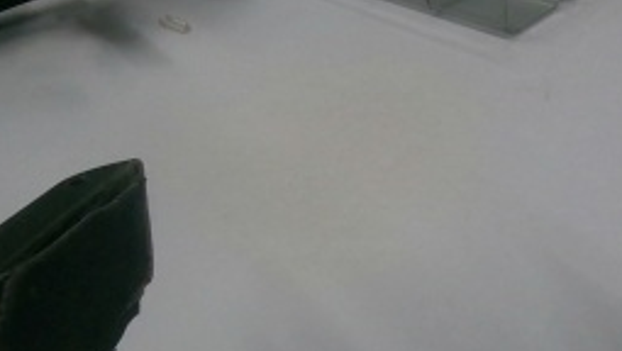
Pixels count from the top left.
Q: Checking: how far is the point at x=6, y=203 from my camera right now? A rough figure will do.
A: 28 cm
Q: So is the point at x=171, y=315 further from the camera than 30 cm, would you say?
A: nope
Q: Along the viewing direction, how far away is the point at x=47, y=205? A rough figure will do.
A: 7 cm
